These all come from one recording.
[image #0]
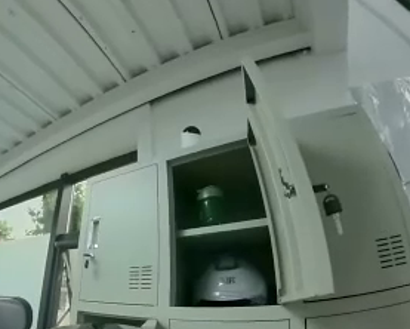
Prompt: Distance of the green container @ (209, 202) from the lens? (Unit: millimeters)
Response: 692 mm

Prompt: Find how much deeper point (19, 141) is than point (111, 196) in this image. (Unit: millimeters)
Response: 1076 mm

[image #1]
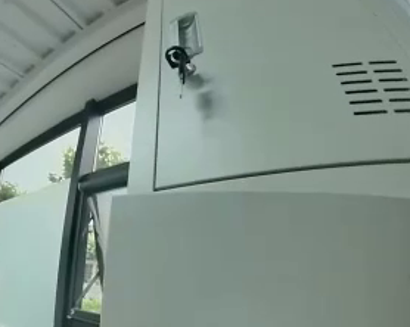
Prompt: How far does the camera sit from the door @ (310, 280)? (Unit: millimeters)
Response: 94 mm

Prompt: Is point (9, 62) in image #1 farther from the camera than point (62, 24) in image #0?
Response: Yes

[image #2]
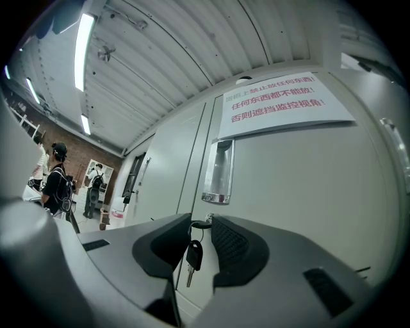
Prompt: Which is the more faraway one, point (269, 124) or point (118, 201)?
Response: Point (118, 201)

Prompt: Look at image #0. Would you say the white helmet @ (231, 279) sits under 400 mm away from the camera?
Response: No

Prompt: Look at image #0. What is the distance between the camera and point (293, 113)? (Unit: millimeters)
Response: 1268 mm

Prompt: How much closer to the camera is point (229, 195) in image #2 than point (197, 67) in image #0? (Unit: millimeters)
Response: 1376 mm

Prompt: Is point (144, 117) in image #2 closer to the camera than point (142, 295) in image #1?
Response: No

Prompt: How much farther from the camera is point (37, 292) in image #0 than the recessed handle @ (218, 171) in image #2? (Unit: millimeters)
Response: 1197 mm

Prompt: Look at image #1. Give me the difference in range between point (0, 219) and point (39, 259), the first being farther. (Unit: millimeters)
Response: 428 mm

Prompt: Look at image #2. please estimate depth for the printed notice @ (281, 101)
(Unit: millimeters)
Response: 103 mm

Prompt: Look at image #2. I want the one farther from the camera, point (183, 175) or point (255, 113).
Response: Point (183, 175)

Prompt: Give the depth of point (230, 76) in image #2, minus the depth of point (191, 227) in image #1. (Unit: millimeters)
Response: 788 mm

